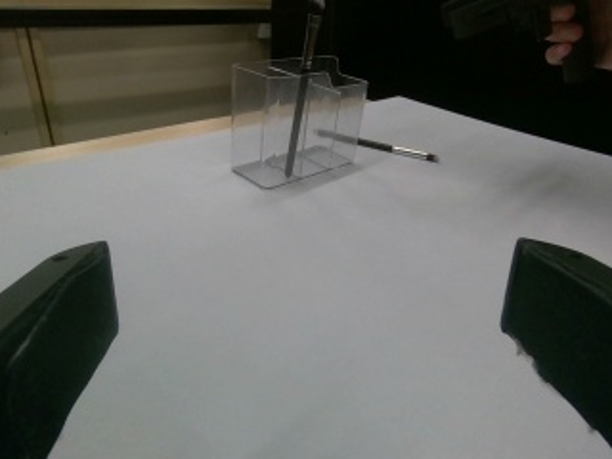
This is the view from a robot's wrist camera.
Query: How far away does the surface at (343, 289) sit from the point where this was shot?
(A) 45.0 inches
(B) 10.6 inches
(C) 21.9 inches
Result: (B)
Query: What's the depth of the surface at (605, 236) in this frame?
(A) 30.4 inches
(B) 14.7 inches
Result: (B)
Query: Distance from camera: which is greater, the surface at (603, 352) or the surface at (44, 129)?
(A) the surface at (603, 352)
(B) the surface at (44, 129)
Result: (B)
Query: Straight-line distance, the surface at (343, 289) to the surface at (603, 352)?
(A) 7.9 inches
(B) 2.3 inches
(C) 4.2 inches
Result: (A)
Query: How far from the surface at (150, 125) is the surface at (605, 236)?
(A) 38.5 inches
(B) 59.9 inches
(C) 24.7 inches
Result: (B)
